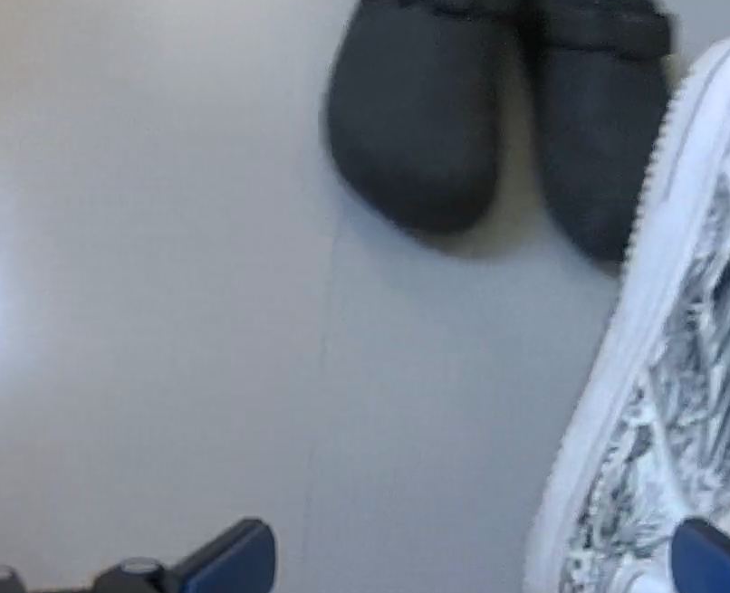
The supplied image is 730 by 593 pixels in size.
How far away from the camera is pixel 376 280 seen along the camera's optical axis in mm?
438

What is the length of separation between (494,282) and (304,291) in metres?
0.127

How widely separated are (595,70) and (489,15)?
0.078 m

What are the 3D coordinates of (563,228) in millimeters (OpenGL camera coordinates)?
(130, 46, -428)

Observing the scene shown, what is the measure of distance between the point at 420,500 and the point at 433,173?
201 mm

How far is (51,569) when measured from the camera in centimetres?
37.0

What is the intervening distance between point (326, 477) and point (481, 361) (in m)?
0.125

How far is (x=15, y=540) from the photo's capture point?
0.372 meters

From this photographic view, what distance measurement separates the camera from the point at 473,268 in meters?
0.446

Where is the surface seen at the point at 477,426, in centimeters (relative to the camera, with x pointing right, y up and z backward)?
(7.2, -8.3, -41.8)

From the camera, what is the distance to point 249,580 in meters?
0.122

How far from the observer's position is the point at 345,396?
41.6cm

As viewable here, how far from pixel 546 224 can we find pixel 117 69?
0.340 metres

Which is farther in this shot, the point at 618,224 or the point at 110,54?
the point at 110,54

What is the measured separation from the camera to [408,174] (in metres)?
0.397

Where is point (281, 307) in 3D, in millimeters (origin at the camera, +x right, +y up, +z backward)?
(-54, -6, -427)

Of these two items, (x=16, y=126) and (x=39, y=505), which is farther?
(x=16, y=126)

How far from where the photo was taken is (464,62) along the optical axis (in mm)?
402

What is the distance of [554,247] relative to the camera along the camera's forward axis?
456 millimetres

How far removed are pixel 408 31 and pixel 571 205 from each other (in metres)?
0.154
